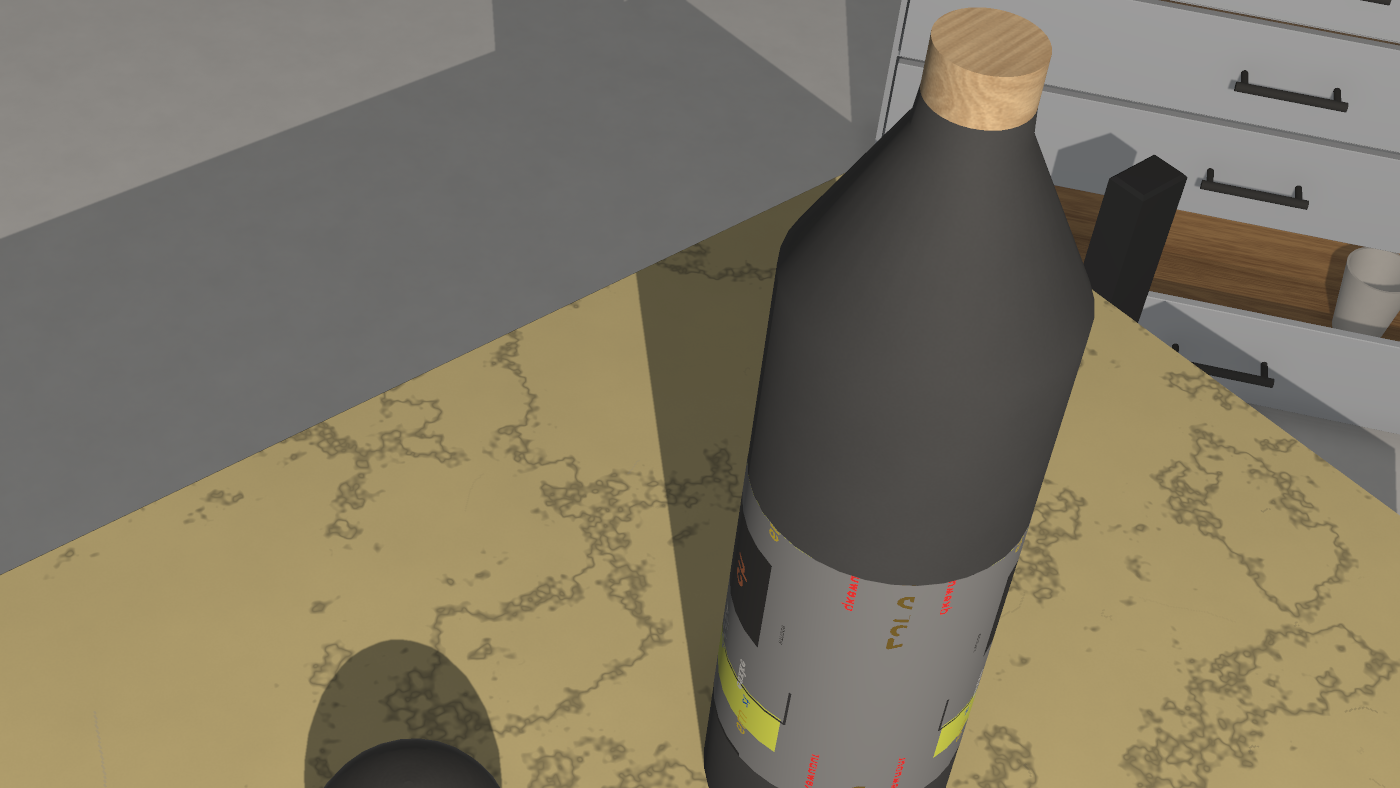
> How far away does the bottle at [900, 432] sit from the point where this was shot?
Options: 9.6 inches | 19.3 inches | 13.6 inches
19.3 inches
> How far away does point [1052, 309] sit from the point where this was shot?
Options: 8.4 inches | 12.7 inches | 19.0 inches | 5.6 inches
19.0 inches
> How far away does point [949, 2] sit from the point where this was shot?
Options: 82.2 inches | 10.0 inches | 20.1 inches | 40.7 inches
82.2 inches
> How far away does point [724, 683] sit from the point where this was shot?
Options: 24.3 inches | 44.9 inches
24.3 inches
